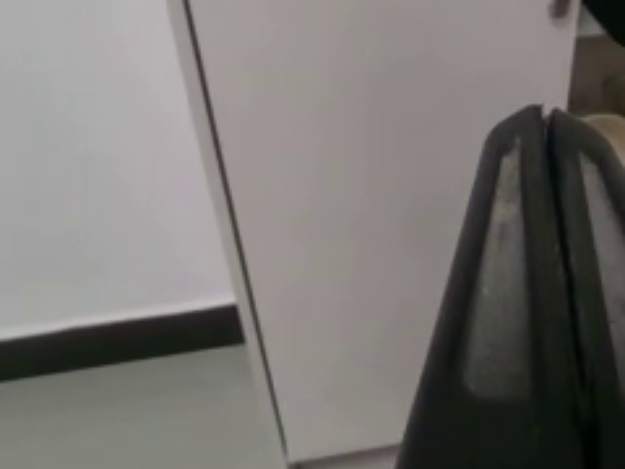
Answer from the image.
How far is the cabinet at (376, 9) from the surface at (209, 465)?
roughly 26.6 inches

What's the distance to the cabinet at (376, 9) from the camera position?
It's roughly 19.9 inches from the lens.

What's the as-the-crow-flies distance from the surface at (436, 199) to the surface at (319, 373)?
About 8.1 inches, straight-line.

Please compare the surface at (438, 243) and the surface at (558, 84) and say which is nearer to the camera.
The surface at (558, 84), I think.

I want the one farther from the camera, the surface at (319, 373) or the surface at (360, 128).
I think the surface at (319, 373).

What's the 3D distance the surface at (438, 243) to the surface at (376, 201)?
Around 2.8 inches, point to point.

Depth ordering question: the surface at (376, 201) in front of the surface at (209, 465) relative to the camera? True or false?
True

